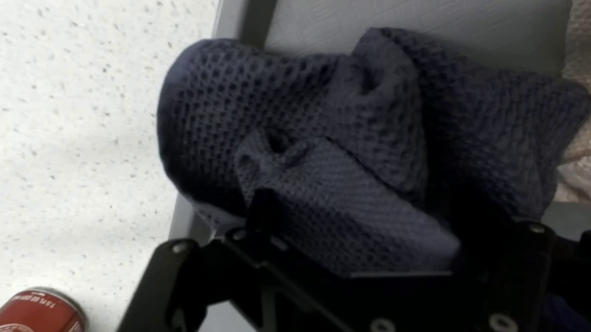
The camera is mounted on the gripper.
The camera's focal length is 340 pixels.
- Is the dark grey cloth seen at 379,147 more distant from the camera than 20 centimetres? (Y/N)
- N
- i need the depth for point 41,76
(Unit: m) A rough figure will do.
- 0.18 metres
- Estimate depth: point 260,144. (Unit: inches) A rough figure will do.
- 6 inches
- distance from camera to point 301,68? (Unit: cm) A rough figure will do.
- 13 centimetres
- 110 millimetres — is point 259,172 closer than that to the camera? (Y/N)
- N
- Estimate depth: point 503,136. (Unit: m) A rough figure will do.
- 0.12 metres
